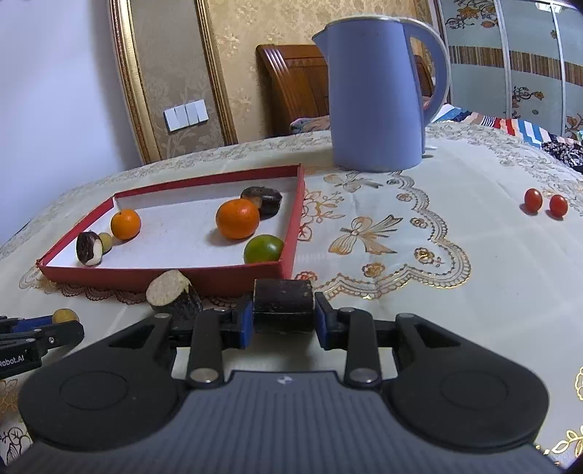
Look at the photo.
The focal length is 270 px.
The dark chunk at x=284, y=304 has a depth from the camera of 0.122 metres.
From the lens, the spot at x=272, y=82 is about 1.188 metres away.
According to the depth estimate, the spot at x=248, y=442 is 0.038 metres from the camera.
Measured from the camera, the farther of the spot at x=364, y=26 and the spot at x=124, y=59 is the spot at x=124, y=59.
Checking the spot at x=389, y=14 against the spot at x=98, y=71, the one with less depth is the spot at x=98, y=71.
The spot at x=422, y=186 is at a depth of 0.300 metres.
